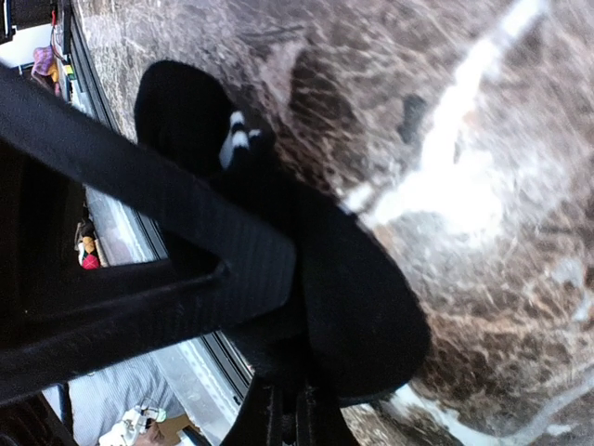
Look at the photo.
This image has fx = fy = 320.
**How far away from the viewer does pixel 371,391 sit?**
approximately 7.1 cm

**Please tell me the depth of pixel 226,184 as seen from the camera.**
approximately 7.3 cm

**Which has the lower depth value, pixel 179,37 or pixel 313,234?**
pixel 313,234

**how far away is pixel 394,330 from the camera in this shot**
approximately 6.4 cm

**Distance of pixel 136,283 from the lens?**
approximately 7.2 cm

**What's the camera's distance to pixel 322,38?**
approximately 5.4 cm

